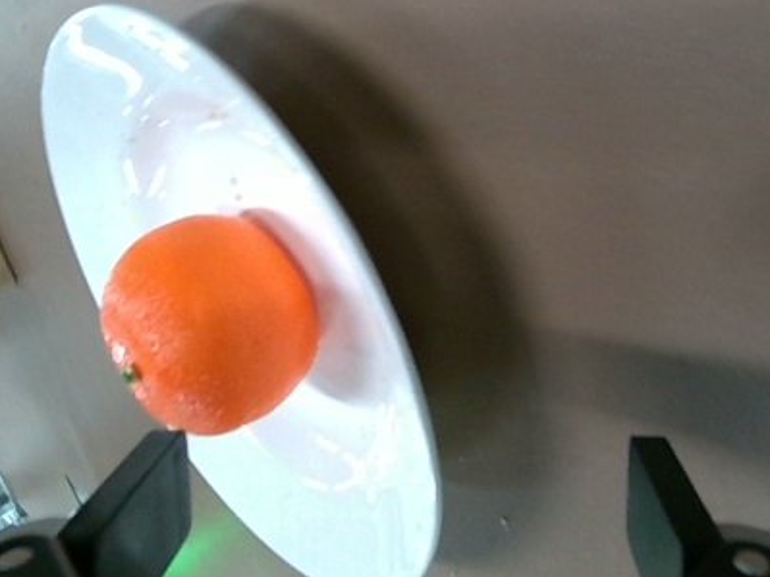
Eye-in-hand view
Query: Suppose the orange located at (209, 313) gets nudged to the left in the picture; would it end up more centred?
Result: No.
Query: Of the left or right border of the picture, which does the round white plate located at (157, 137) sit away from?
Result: Right.
